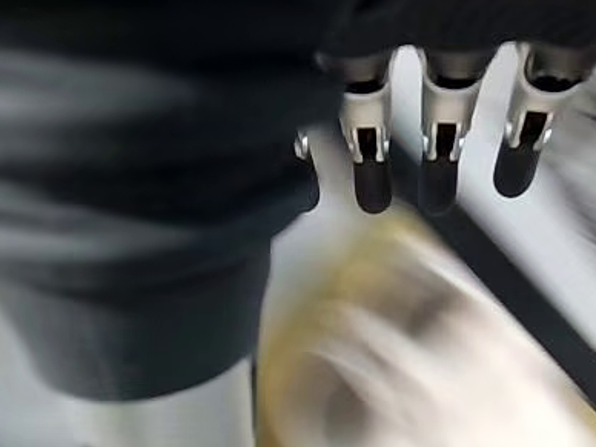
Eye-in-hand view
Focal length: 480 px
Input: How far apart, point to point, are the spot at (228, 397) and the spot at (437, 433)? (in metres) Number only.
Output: 0.280
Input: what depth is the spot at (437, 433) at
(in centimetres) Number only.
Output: 29.4
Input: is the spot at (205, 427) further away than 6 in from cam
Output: No
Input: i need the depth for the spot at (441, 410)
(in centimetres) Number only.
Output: 30.3
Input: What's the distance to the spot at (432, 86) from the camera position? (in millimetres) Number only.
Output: 129
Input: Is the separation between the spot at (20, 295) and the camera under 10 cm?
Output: Yes
